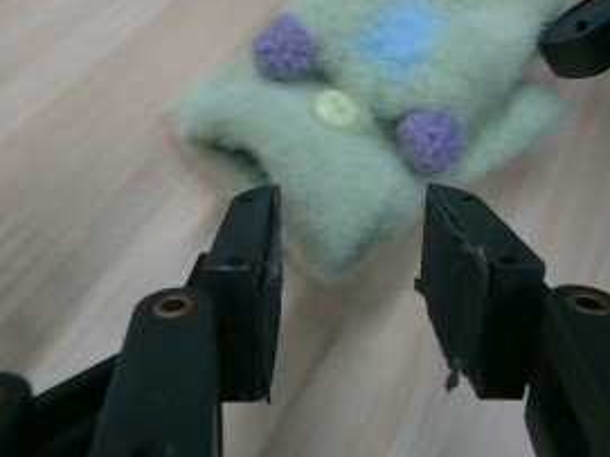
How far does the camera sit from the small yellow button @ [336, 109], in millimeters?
113mm

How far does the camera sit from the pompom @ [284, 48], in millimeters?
117mm

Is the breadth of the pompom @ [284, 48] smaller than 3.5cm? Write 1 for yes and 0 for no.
1

